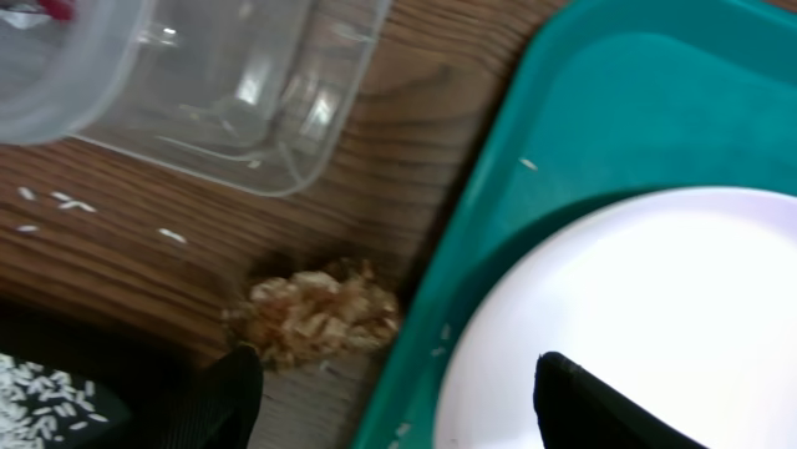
What's the approach distance from the fingertips to the white dish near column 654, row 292, in inches? Reply in plain English.
Answer:
2.4 in ahead.
Before grasping, in my camera's picture, do I need to go up or down to point straight at the teal tray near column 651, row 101? Reply in plain English.
Answer:
Shift up.
Would the gripper still be short of the teal tray after advancing 3 in in the direction it points? Yes or no?
Answer:
yes
